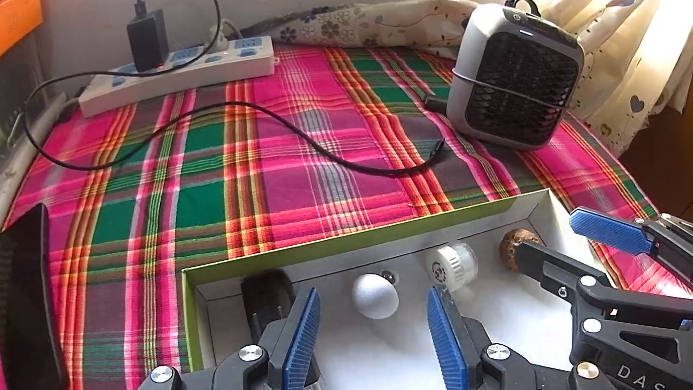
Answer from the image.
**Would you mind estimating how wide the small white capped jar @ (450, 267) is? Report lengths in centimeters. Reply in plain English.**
The estimated width of the small white capped jar @ (450, 267) is 2.9 centimeters.

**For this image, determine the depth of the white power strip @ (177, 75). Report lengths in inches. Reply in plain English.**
The white power strip @ (177, 75) has a depth from the camera of 10.4 inches.

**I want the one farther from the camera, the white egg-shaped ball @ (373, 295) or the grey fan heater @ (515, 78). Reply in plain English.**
Ranking the white egg-shaped ball @ (373, 295) and the grey fan heater @ (515, 78) by depth, the farther comes out as the grey fan heater.

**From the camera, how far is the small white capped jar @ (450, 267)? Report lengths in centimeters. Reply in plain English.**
Along the camera's viewing axis, the small white capped jar @ (450, 267) is 16.0 centimeters out.

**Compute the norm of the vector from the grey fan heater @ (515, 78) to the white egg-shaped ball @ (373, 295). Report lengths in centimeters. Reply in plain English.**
Measured point to point, the grey fan heater @ (515, 78) and the white egg-shaped ball @ (373, 295) are 21.4 centimeters apart.

